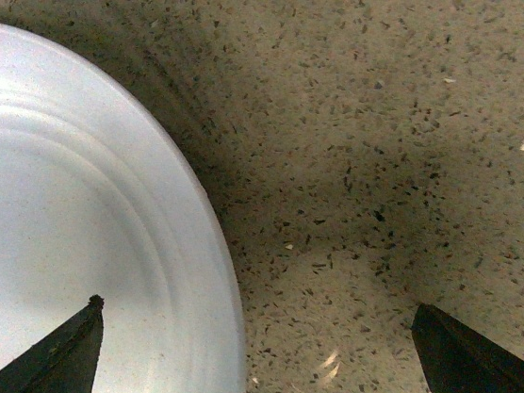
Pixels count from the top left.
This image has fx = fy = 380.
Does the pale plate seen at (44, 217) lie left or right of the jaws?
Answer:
left
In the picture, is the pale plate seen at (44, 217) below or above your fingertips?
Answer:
above
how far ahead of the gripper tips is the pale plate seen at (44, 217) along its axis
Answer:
4.2 centimetres
